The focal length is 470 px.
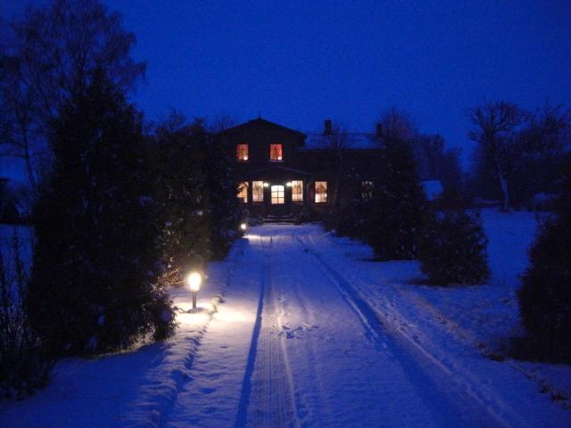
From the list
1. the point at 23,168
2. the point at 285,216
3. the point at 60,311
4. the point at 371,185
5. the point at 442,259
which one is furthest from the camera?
the point at 285,216

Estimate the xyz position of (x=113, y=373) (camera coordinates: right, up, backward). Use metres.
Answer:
(-2.04, -1.89, -5.61)

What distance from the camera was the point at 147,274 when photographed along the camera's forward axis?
21.8 ft

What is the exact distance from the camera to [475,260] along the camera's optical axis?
1172 centimetres

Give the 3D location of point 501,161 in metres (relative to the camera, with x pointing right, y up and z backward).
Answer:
(17.36, 4.19, -37.91)

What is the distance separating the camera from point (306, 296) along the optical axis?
10.6 meters

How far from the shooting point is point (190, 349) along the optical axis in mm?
6605

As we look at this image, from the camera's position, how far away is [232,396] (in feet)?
16.8

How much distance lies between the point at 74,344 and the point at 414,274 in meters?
10.0

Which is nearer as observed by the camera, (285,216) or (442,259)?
(442,259)

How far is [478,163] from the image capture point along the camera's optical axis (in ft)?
186

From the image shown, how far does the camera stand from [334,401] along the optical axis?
16.4 feet

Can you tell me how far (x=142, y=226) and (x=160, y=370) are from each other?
6.50 feet

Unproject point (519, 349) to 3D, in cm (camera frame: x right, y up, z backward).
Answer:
(327, -189, -659)

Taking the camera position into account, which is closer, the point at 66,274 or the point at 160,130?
the point at 66,274

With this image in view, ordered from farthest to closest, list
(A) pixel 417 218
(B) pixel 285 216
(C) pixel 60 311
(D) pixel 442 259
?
(B) pixel 285 216 > (A) pixel 417 218 > (D) pixel 442 259 > (C) pixel 60 311

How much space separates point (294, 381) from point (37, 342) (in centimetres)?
358

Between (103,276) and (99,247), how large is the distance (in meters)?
0.39

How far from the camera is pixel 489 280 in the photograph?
12.2m

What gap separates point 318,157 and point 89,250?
37227mm

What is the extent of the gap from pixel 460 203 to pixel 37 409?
11161mm

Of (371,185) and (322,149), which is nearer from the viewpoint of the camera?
(371,185)

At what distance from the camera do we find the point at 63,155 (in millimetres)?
6305
